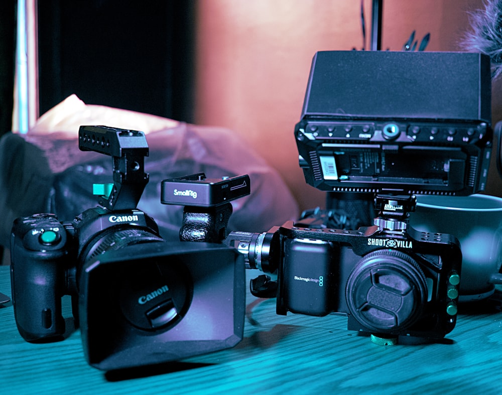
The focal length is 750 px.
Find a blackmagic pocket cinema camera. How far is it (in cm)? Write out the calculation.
Location: (392, 164)
Edge pixels: (349, 327), (424, 53)
Size in pixels = √((424 - 349)² + (327 - 53)²) = 284 px
Actual size ≈ 22.1 cm
Distance = focal length × actual size / size in pixels = 750 × 22.1 / 284 = 58.4 cm
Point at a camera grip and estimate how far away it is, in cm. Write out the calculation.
Location: (37, 276)
Edge pixels: (36, 216), (39, 339)
Size in pixels = √((39 - 36)² + (339 - 216)²) = 123 px
Actual size ≈ 9.8 cm
Distance = focal length × actual size / size in pixels = 750 × 9.8 / 123 = 59.8 cm
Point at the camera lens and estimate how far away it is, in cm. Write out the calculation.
Location: (386, 291)
Edge pixels: (372, 330), (400, 252)
Size in pixels = √((400 - 372)² + (330 - 252)²) = 83 px
Actual size ≈ 6.4 cm
Distance = focal length × actual size / size in pixels = 750 × 6.4 / 83 = 57.8 cm
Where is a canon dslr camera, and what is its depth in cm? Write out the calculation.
Location: (125, 274)
Edge pixels: (18, 218), (237, 341)
Size in pixels = √((237 - 18)² + (341 - 218)²) = 251 px
Actual size ≈ 19.2 cm
Distance = focal length × actual size / size in pixels = 750 × 19.2 / 251 = 57.4 cm
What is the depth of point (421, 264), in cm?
58.8
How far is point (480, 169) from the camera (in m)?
0.561
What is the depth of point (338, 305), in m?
0.621
